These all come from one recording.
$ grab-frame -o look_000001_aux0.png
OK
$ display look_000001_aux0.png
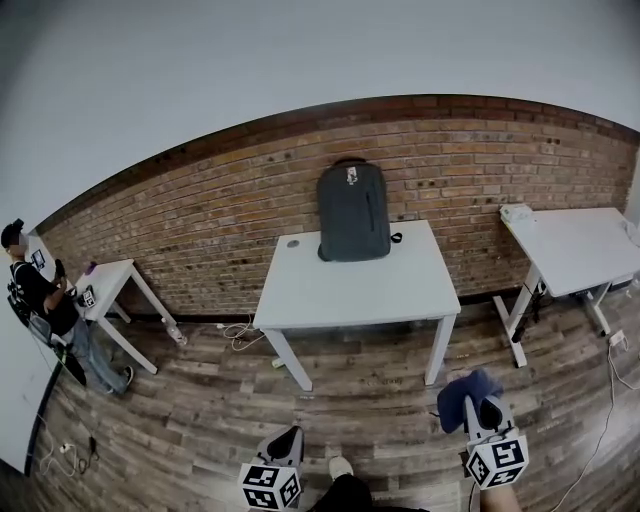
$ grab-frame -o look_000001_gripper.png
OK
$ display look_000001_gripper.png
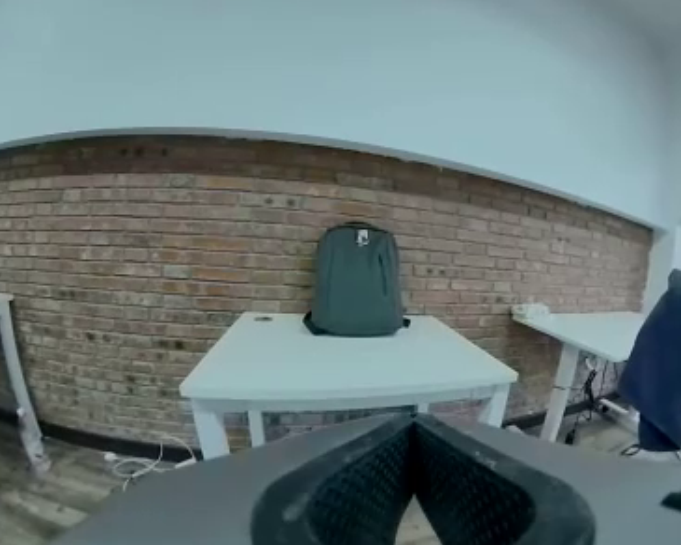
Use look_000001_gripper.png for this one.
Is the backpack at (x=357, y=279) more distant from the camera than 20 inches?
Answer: yep
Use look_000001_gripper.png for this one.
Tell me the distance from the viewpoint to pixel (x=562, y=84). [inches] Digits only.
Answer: 38.5
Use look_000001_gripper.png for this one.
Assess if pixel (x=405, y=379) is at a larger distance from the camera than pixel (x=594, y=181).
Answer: nope
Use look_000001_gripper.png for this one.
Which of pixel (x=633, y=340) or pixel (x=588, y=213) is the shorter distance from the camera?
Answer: pixel (x=633, y=340)
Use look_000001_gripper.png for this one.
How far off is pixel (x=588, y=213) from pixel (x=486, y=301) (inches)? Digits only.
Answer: 34.9
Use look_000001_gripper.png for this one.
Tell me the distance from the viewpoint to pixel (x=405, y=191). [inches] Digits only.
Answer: 44.6
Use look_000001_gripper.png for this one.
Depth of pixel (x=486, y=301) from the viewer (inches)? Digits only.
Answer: 48.0
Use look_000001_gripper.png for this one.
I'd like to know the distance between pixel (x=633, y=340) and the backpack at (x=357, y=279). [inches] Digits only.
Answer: 47.6
